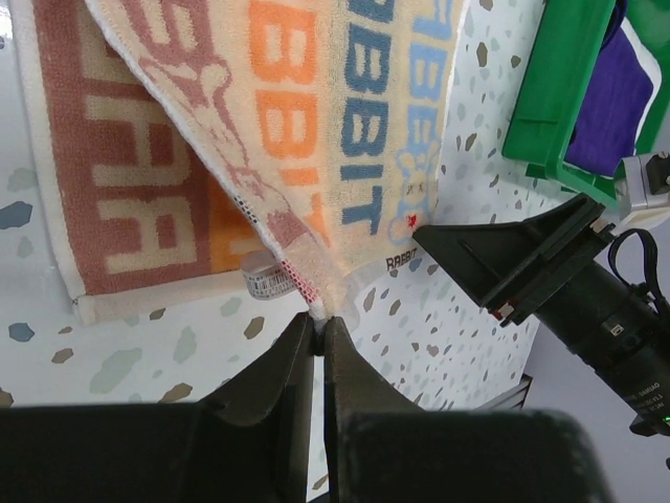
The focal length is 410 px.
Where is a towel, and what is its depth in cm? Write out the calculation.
Position in the image: (148, 233)
Opposite edges: (106, 42), (171, 303)
Size in the image = √((171 − 106)² + (303 − 42)²) = 269 px
Physical size ≈ 11.9 cm
Distance from the camera = focal length × physical size ÷ size in the image = 410 × 11.9 ÷ 269 = 18.1 cm
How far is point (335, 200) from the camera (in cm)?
25.6
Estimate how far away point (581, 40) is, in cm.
35.6
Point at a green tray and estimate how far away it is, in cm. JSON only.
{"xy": [573, 25], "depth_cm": 36.3}
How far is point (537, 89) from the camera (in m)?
0.384
